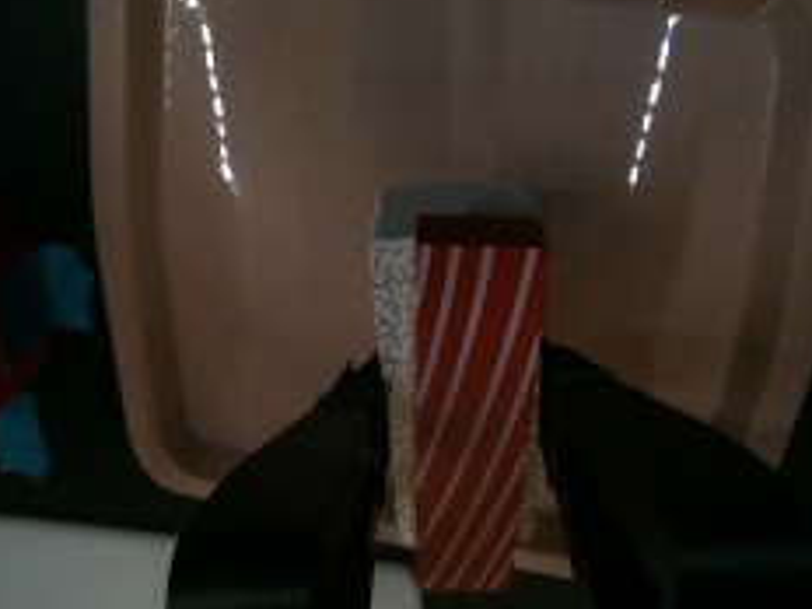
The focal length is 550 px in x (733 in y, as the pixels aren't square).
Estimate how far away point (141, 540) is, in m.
0.220
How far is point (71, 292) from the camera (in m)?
0.198
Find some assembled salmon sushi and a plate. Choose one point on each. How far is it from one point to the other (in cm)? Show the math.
Assembled salmon sushi: at (477, 386), depth: about 12.0 cm
Plate: at (229, 176), depth: about 17.9 cm
Gap in the image plane: about 8.9 cm
Depth gap = 17.9 - 12.0 = 5.9 cm
Distance = sqrt(gap in the image plane^2 + depth gap^2) = sqrt(8.9^2 + 5.9^2) = 10.7 cm
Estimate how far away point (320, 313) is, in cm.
18.5
